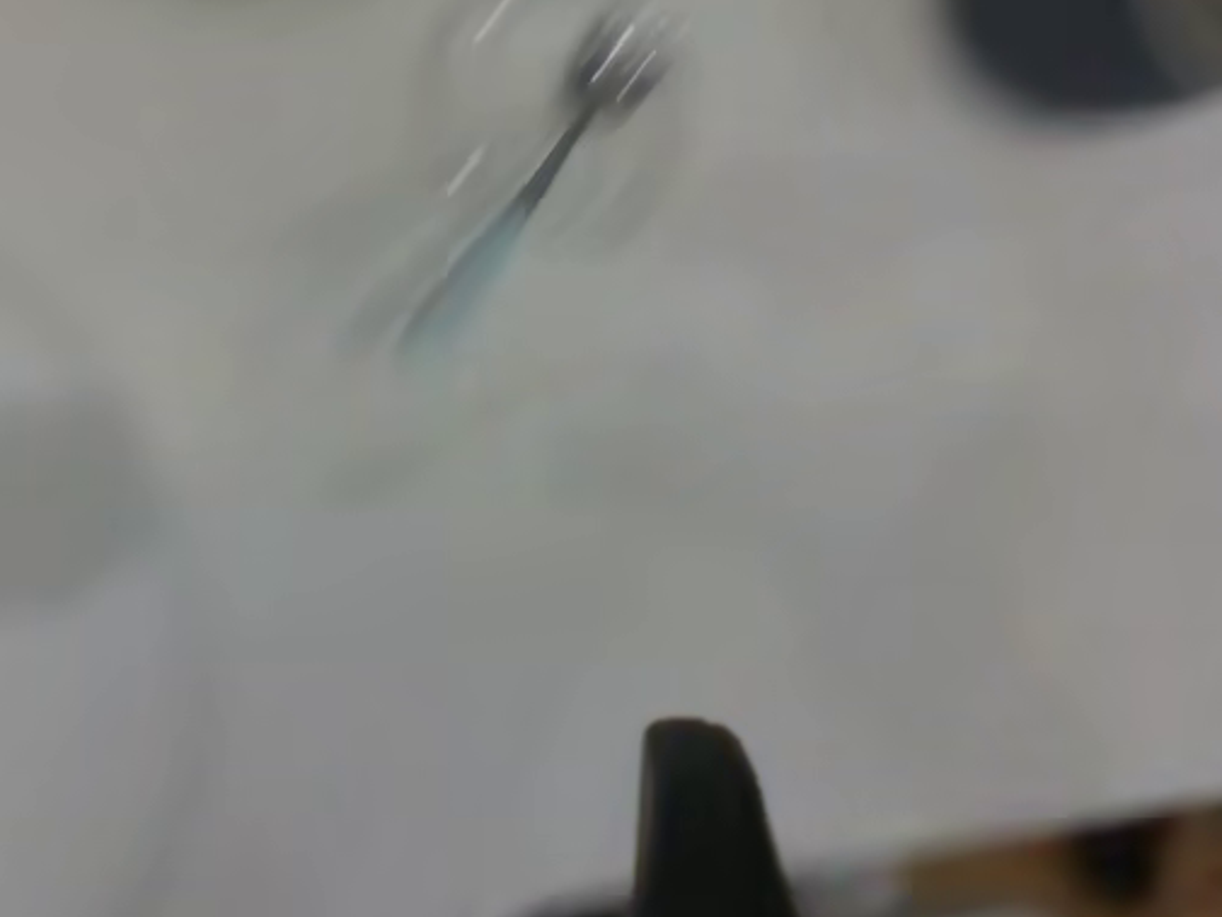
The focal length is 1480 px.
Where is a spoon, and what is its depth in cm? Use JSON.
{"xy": [623, 59], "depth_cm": 48.1}
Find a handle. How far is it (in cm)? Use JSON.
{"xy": [434, 323], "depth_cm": 46.2}
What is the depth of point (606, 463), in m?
0.488
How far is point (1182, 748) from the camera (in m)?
0.590
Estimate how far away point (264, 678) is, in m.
0.450
